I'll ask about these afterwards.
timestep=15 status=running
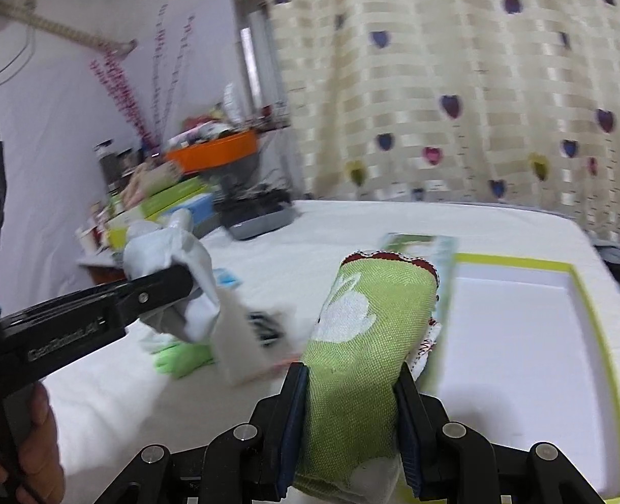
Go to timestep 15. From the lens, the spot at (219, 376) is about 29.2 cm away.
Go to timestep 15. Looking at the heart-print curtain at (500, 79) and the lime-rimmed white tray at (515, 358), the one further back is the heart-print curtain.
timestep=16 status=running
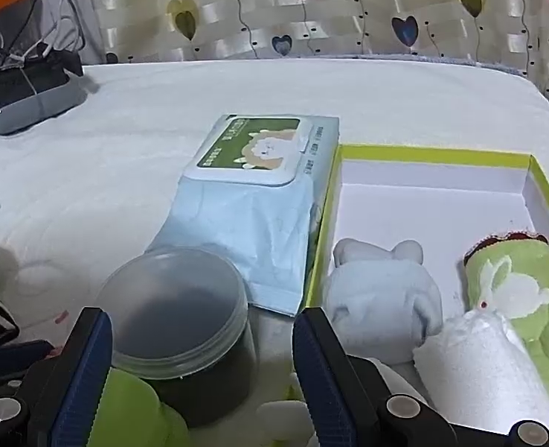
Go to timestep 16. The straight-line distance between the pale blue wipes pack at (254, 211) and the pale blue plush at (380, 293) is 7.7 cm.
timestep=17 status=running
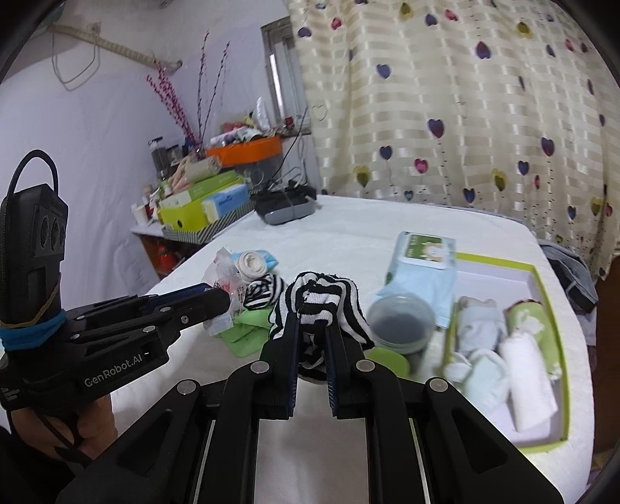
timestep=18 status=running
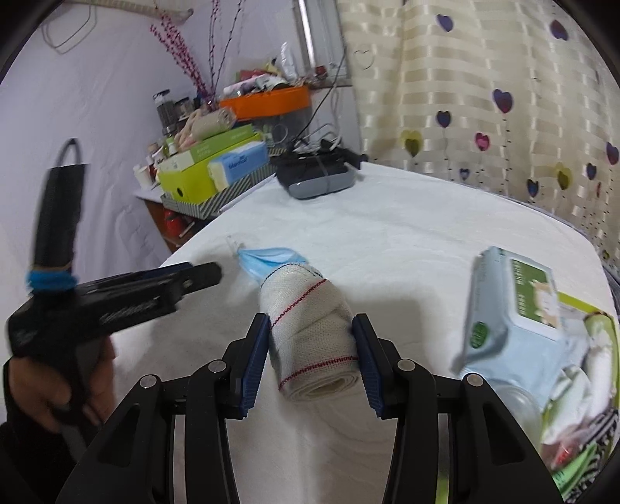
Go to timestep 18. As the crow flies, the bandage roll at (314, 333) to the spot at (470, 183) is 64.7 cm.
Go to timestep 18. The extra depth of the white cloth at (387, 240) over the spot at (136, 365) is 9.7 cm.
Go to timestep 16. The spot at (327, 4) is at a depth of 69.0 cm.
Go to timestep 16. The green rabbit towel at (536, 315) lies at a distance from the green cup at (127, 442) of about 18.4 cm.
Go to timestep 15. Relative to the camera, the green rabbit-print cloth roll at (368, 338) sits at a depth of 10.7 cm.
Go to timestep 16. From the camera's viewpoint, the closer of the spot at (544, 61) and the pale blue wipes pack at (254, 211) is the pale blue wipes pack at (254, 211).
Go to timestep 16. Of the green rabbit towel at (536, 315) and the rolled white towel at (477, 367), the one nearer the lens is the rolled white towel.
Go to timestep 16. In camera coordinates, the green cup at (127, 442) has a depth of 14.0 cm.
